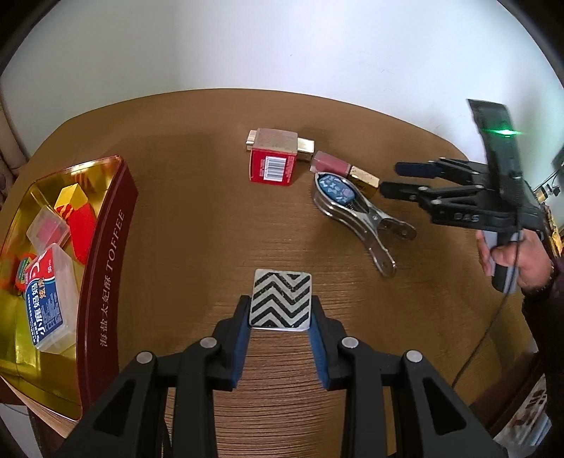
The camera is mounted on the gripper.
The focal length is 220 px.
Of the two, the surface at (x=234, y=108) and the surface at (x=415, y=254), which is closest to the camera? Answer: the surface at (x=415, y=254)
Estimate the camera's range to the surface at (x=290, y=72). Answer: about 34.3 cm
How distant is the surface at (x=324, y=178) from the surface at (x=139, y=84)? Answer: about 46.1 cm
Ranking the surface at (x=159, y=361) and the surface at (x=324, y=178) by distance from the camera, which comes out farther? Answer: the surface at (x=324, y=178)
